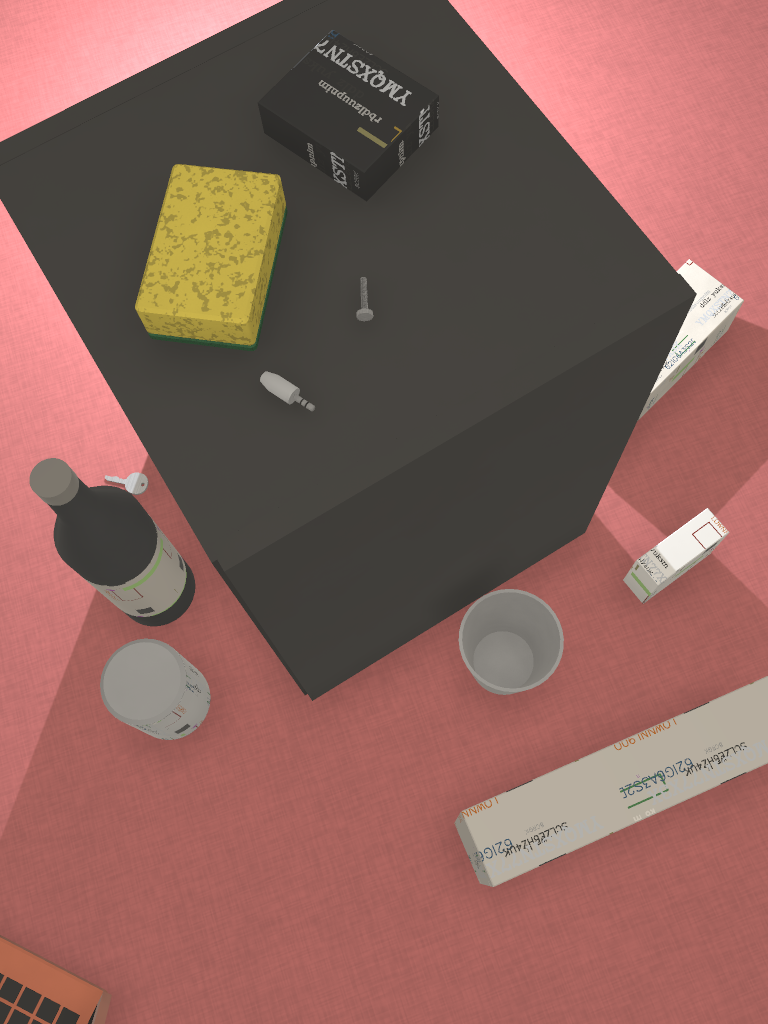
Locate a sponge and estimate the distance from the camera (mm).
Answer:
(213, 257), 568 mm

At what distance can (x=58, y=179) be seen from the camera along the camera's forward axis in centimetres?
63.2

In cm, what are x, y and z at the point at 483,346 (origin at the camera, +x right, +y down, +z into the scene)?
(5.7, -9.5, 58.1)

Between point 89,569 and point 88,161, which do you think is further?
point 89,569

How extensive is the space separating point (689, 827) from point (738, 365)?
1.540 ft

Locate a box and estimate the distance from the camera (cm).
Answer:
(617, 785), 73.2 cm

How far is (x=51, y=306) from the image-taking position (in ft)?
3.653

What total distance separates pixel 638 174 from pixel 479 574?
537 mm

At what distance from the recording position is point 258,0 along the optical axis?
1.246 m

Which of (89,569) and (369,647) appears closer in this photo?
(89,569)

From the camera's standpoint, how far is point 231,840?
3.015 ft

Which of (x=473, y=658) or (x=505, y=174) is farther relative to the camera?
(x=473, y=658)

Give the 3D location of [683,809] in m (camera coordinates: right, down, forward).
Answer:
(0.269, 0.268, 0.912)

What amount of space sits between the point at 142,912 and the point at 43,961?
91mm

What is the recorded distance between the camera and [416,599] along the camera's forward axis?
2.767 feet

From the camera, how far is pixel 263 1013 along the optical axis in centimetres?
87.1

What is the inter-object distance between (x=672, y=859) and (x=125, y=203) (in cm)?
70.4

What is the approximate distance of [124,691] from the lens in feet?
2.812

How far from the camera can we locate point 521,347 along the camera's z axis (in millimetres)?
580
